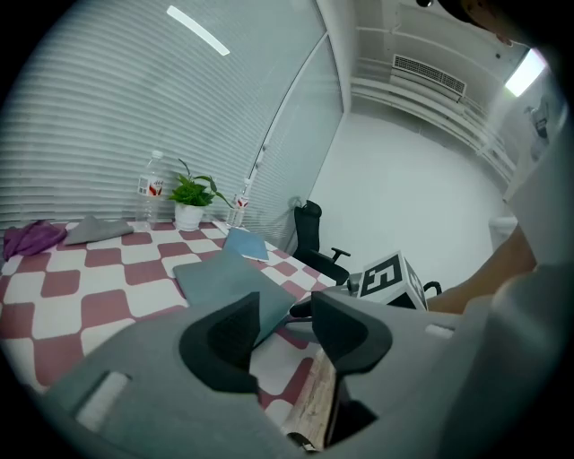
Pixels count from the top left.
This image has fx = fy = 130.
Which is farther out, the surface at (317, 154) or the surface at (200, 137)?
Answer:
The surface at (317, 154).
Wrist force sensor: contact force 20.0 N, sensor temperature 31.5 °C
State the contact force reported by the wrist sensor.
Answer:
20.0 N
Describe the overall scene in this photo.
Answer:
A gripper with dark jaws reaches over a table covered with a checkered cloth, on which there are flat grey-blue items, a purple cloth, a potted plant and bottles. Behind the table are windows with closed blinds, and a black office chair stands near a plain white wall. Part of a person's arm is visible at the right.
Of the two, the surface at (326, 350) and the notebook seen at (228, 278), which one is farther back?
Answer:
The notebook seen at (228, 278).
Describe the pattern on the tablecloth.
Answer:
A red and white checkered pattern.
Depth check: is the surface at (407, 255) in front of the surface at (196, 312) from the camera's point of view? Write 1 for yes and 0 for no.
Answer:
0
